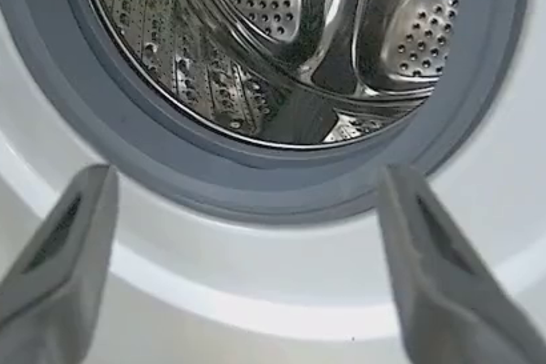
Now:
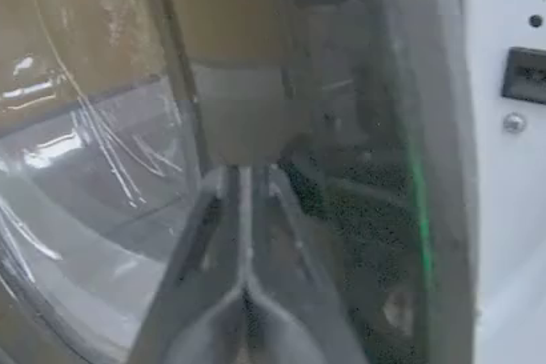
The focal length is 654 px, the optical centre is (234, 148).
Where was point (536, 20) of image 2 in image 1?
out of view
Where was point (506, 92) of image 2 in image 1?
out of view
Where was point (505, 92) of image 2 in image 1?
out of view
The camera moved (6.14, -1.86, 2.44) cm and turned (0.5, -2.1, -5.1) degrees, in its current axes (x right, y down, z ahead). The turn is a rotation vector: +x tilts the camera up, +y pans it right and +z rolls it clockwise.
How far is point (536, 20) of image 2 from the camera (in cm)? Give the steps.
Same point in image 1: out of view, so can't triangulate
Depth by eye ≈ 25.3 cm
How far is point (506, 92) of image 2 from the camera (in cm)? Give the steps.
Same point in image 1: out of view, so can't triangulate
Depth by eye ≈ 27.0 cm
